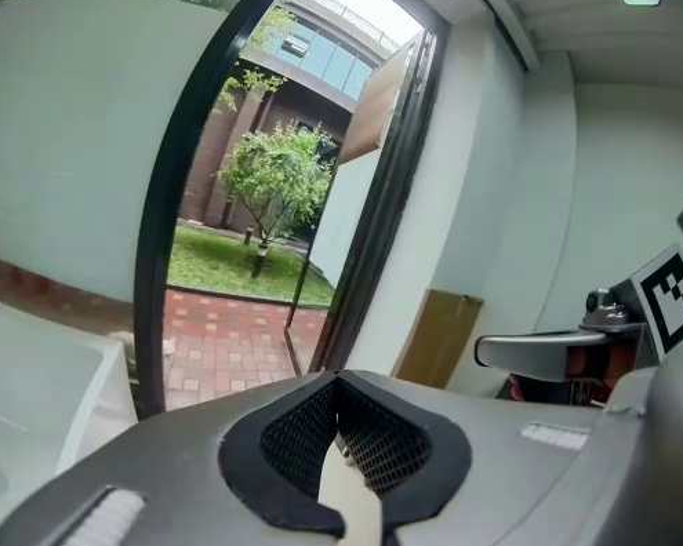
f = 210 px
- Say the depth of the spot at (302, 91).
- 5.4 meters.
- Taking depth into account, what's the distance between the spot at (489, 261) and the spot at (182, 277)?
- 2.9 meters.
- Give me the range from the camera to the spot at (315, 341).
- 1.2 meters.
